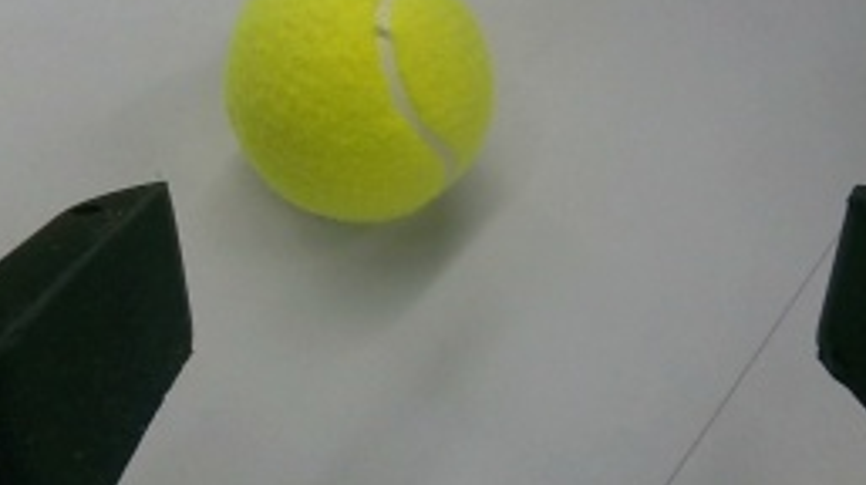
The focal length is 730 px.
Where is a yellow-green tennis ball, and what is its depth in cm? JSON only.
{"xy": [355, 72], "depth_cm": 15.4}
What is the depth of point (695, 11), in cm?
27.0
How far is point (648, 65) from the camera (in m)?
0.252
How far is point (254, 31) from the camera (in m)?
0.161
